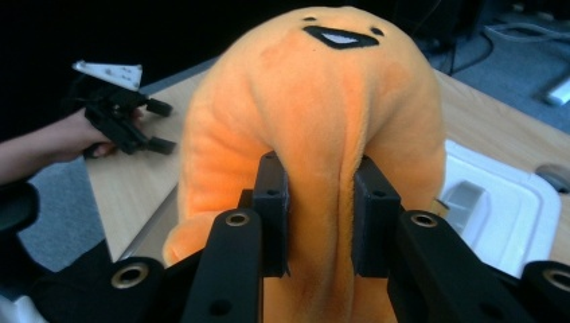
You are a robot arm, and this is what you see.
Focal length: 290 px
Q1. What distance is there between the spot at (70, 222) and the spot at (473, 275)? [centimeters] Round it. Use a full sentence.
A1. As the crow flies, the spot at (70, 222) to the spot at (473, 275) is 144 centimeters.

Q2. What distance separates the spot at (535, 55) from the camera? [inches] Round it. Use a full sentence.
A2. In camera coordinates, the spot at (535, 55) has a depth of 58 inches.

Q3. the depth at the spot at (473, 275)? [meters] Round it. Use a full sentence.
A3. The camera sees the spot at (473, 275) at a depth of 0.05 meters.

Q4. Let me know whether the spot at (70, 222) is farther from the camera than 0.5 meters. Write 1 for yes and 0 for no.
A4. 1

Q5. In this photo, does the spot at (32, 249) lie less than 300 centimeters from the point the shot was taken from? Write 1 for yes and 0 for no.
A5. 1

